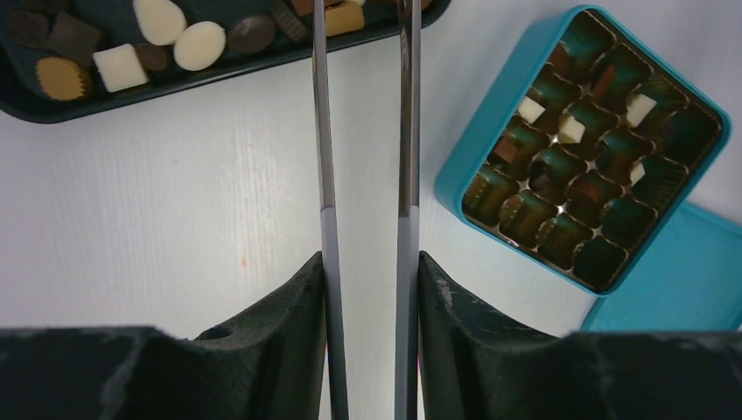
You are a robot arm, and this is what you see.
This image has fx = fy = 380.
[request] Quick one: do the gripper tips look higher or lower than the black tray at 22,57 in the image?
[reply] lower
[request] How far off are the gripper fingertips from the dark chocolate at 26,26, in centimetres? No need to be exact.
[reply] 29
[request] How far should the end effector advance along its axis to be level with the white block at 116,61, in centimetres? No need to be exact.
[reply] 17
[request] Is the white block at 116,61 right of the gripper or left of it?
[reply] left
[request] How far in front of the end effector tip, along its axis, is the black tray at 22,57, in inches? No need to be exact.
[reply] 7
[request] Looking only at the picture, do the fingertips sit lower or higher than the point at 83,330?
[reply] higher
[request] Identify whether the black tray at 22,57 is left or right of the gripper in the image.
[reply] left
